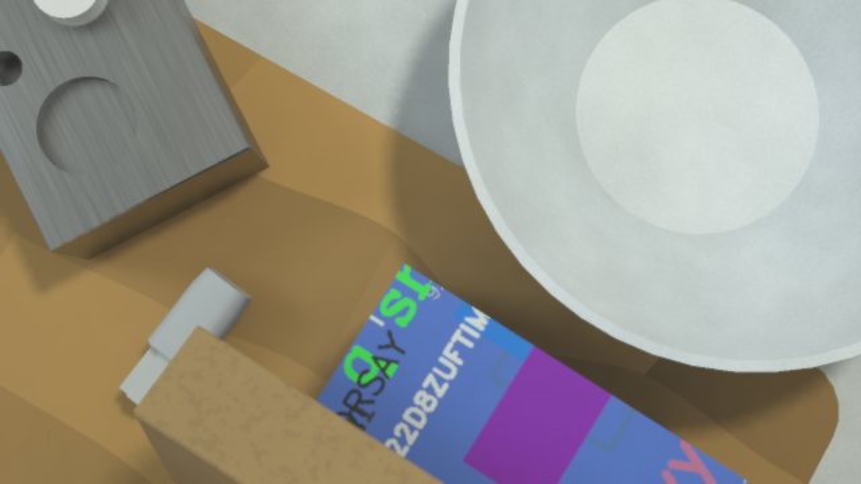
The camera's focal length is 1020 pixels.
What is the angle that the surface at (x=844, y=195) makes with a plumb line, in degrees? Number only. 41
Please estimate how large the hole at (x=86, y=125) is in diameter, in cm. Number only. 2.7
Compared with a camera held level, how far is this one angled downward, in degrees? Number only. 85
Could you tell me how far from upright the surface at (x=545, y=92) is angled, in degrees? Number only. 41
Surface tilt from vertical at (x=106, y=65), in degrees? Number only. 90
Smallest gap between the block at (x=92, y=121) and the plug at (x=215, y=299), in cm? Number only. 1.9
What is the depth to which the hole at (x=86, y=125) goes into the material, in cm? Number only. 0.3
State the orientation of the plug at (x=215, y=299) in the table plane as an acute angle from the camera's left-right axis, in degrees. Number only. 53
